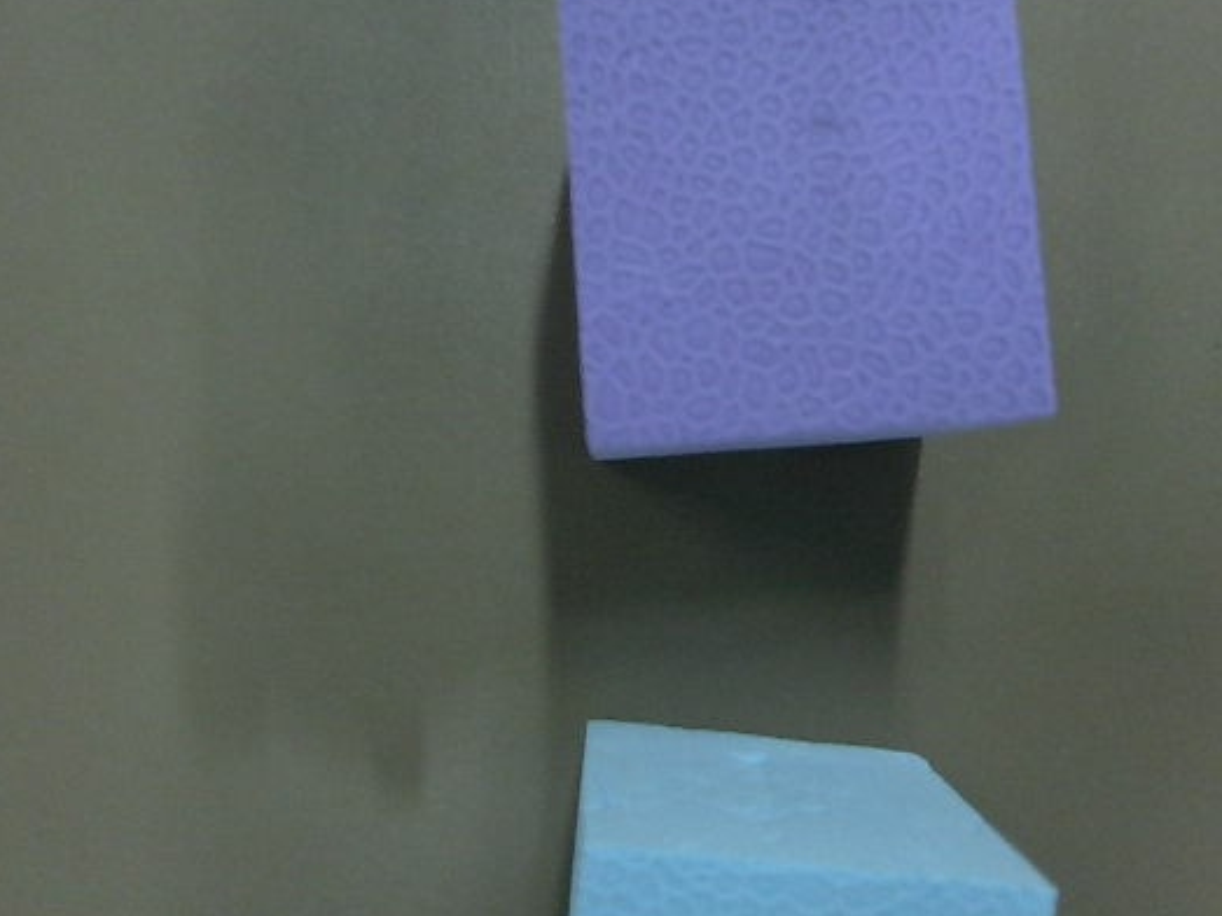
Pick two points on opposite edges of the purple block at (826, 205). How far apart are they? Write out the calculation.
Real span ≈ 6.0 cm
Opposite edges: (572, 223), (1034, 192)
Span in pixels = √((1034 − 572)² + (223 − 192)²) = 463 px
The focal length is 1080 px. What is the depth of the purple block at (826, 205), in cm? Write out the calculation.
Depth = focal length × real span / span in pixels = 1080 × 6.0 / 463 = 14.0 cm
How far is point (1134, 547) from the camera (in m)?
0.197
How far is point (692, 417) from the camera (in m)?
0.136
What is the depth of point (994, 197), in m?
0.140
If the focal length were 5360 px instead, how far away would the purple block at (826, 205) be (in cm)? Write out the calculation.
Depth = focal length × real span / span in pixels = 5360 × 6.0 / 463 = 69.5 cm
